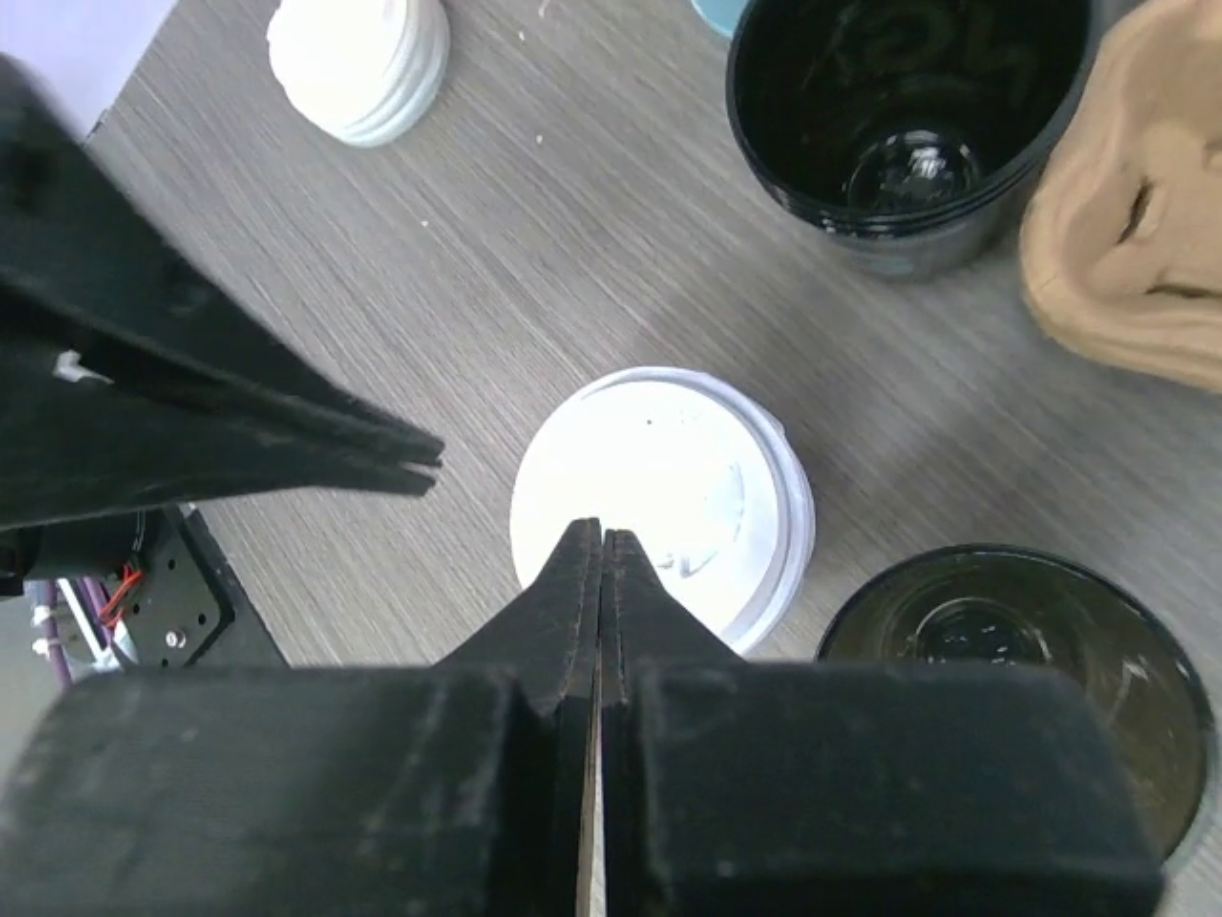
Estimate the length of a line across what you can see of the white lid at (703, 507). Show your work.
Physical span ≈ 8.6 cm
Opposite edges: (528, 454), (811, 540)
Apparent span = √((811 − 528)² + (540 − 454)²) = 296 px
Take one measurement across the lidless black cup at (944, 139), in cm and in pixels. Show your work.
Physical span ≈ 7.8 cm
Opposite edges: (736, 139), (1058, 139)
Apparent span = 1058 − 736 = 322 px
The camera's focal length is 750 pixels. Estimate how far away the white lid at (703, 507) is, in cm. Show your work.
Depth = focal length × physical span ÷ apparent span = 750 × 8.6 ÷ 296 = 21.8 cm
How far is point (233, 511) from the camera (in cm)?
42.1
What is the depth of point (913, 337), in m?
0.280
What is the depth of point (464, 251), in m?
0.368
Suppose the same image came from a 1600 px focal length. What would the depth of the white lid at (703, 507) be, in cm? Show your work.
Depth = focal length × physical span ÷ apparent span = 1600 × 8.6 ÷ 296 = 46.5 cm
